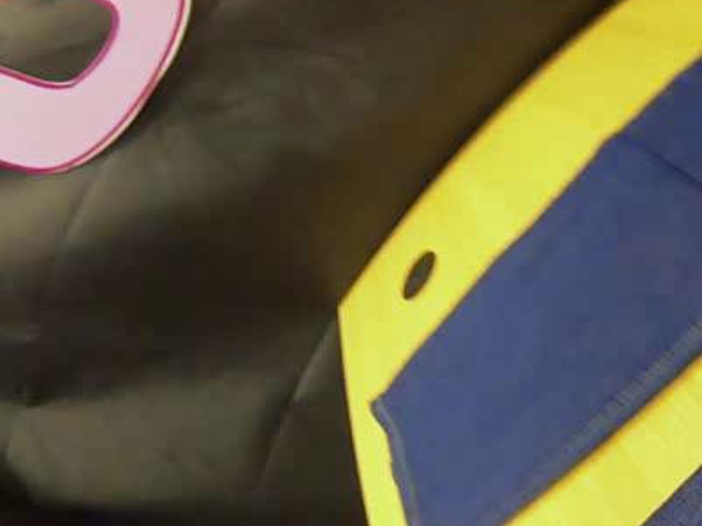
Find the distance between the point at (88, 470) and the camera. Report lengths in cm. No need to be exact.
About 72 cm
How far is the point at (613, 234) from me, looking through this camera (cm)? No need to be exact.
About 34 cm
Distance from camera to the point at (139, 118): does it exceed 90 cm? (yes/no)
No
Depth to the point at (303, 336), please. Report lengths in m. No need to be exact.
About 0.75 m
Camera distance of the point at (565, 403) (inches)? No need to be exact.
About 12 in
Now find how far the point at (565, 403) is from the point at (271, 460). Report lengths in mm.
About 604 mm
